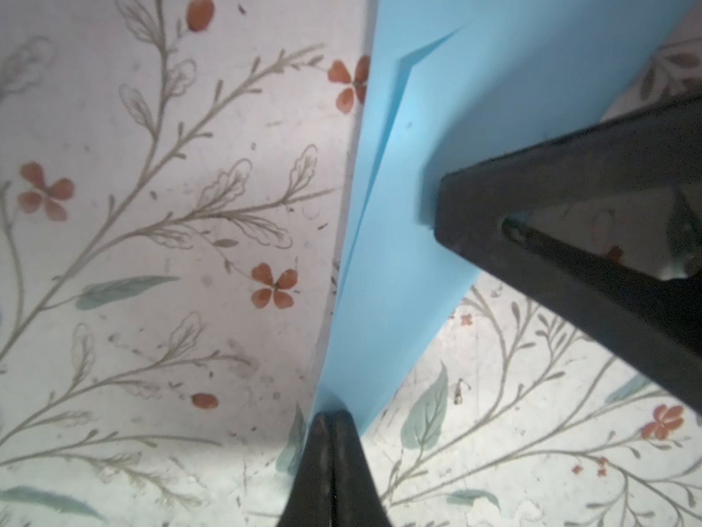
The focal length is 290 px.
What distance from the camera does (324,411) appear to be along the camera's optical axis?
0.095m

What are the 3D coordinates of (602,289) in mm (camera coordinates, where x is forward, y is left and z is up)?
(65, -52, -5)

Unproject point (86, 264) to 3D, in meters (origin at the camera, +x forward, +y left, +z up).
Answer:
(0.077, 0.073, 0.000)

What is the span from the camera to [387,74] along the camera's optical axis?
0.243 ft

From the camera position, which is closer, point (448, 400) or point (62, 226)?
point (62, 226)

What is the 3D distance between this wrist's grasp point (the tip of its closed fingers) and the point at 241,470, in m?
0.035

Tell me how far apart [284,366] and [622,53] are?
123 millimetres

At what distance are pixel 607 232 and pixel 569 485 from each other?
0.300ft

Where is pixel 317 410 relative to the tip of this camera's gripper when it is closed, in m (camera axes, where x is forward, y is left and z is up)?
(0.001, 0.005, 0.006)

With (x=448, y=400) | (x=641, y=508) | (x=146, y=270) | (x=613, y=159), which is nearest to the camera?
(x=613, y=159)

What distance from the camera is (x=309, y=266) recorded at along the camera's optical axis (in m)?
0.085

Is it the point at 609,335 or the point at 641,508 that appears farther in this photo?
the point at 641,508

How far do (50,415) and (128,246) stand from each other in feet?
0.195

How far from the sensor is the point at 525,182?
0.205 feet

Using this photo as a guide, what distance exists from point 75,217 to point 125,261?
1.6 centimetres

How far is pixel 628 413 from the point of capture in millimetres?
111

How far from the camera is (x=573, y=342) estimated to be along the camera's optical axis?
10.1cm

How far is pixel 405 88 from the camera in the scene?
0.075m

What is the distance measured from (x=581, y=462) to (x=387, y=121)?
13.4 cm

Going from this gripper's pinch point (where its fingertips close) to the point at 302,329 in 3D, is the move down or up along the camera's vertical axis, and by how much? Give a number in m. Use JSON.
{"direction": "up", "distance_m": 0.032}

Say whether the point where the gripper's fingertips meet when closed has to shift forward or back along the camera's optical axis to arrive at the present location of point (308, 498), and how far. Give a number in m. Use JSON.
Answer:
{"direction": "back", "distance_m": 0.032}

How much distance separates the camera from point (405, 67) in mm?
74

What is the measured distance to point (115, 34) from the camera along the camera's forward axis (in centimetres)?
6.6

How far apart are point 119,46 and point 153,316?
0.213ft

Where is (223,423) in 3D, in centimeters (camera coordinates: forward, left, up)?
(9.4, 4.1, -4.8)

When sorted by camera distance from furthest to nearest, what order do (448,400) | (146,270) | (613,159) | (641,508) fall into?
(641,508) > (448,400) > (146,270) > (613,159)
